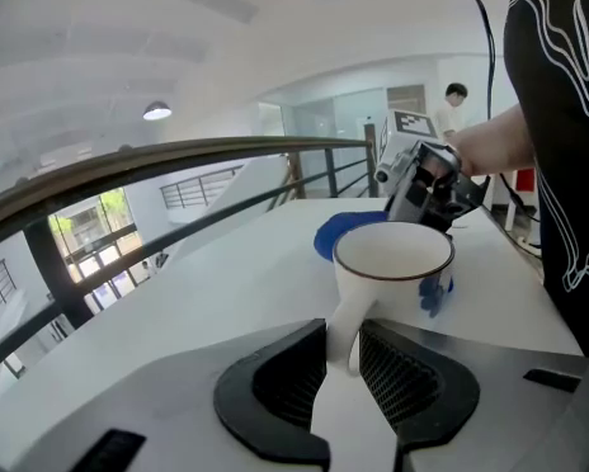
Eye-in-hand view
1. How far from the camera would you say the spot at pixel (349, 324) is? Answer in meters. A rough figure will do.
0.10 meters
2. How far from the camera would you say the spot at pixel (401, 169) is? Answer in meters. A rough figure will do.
0.20 meters
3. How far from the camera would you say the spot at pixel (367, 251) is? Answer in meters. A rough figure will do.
0.13 meters
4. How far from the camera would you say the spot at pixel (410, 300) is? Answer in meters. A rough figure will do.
0.09 meters
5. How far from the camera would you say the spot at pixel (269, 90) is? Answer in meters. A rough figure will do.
2.90 meters
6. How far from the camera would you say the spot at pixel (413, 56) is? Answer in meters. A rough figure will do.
1.63 meters
